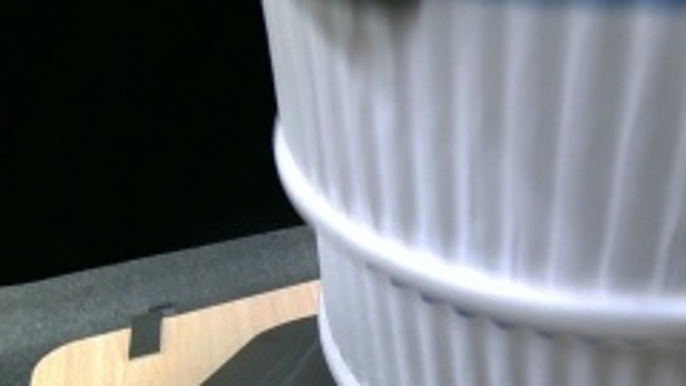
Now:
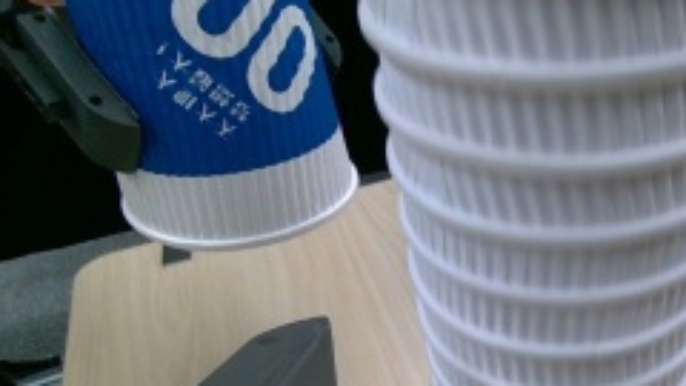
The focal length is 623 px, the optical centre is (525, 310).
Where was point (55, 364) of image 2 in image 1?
out of view
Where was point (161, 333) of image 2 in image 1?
out of view
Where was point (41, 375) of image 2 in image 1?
out of view
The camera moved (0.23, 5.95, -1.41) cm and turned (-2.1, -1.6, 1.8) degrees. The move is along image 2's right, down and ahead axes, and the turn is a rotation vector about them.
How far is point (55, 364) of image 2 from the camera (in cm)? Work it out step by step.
Same point in image 1: out of view, so can't triangulate
Estimated depth ≈ 124.8 cm
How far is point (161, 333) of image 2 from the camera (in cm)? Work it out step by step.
Same point in image 1: out of view, so can't triangulate
Estimated depth ≈ 41.5 cm
